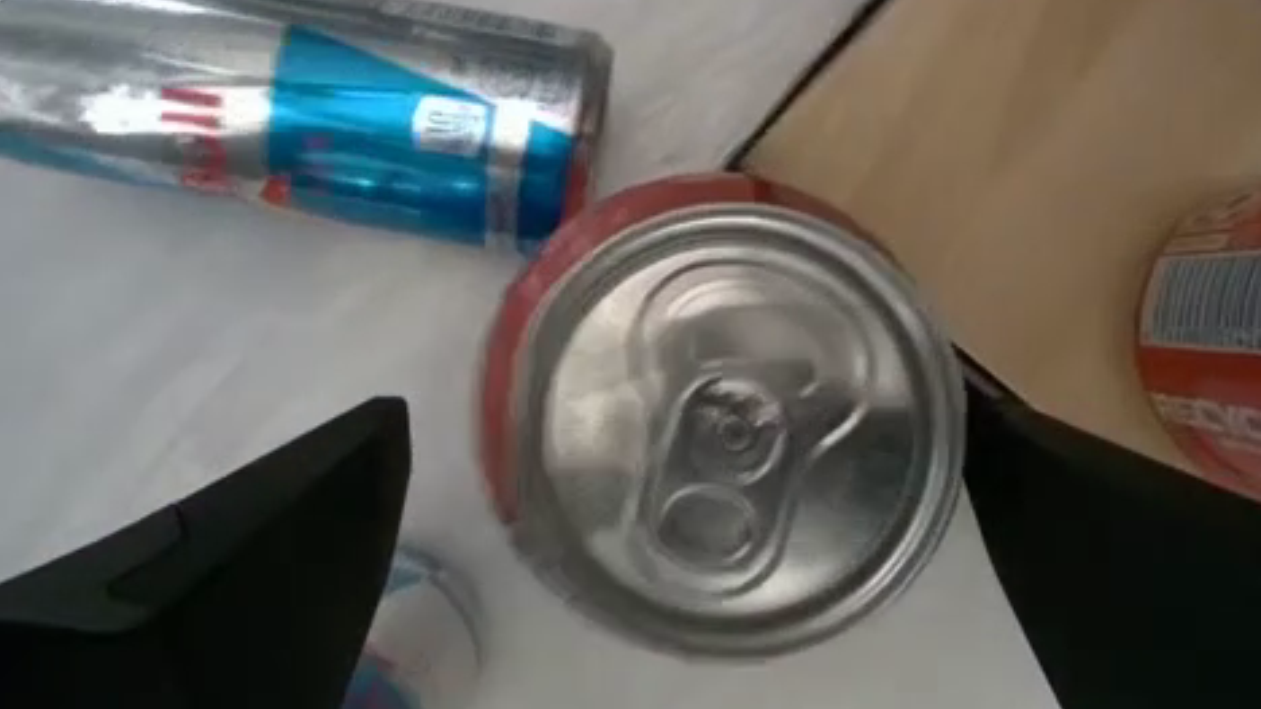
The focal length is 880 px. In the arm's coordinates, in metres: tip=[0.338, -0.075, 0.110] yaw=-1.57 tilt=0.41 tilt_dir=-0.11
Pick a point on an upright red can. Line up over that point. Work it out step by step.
Upright red can: pixel (726, 413)
Where the gripper would land: (680, 432)
Gap right in the picture ≈ 0.004 m
Gap up in the picture ≈ 0.002 m
Picture right, in the arm's axes = (cos(yaw), sin(yaw)) = (cos(-1.57), sin(-1.57)) = (0.001, -1.000)
Picture up, in the arm's axes = (-sin(yaw), cos(yaw)) = (1.000, 0.001)
Move = gap right · picture right + gap up · picture up = 0.004 · (0.001, -1.000) + 0.002 · (1.000, 0.001) = (0.002, -0.004) m
New position = tip + move = (0.338, -0.075) + (0.002, -0.004) = (0.340, -0.079) m
Length of the move = √(0.002² + (-0.004)²) = 0.004 m
Lined up before moving (within 0.02 m)? 0.004 < 0.02, so yes
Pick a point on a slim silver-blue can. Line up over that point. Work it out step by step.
Slim silver-blue can: pixel (270, 84)
Where the gripper would land: (680, 432)
Gap right in the picture ≈ -0.075 m
Gap up in the picture ≈ 0.063 m
Picture right, in the arm's axes = (cos(yaw), sin(yaw)) = (cos(-1.57), sin(-1.57)) = (0.001, -1.000)
Picture up, in the arm's axes = (-sin(yaw), cos(yaw)) = (1.000, 0.001)
Move = gap right · picture right + gap up · picture up = -0.075 · (0.001, -1.000) + 0.063 · (1.000, 0.001) = (0.063, 0.075) m
New position = tip + move = (0.338, -0.075) + (0.063, 0.075) = (0.401, 0.000) m
Length of the move = √(0.063² + 0.075²) = 0.098 m
Lined up before moving (within 0.02 m)? 0.098 ≥ 0.02, so no
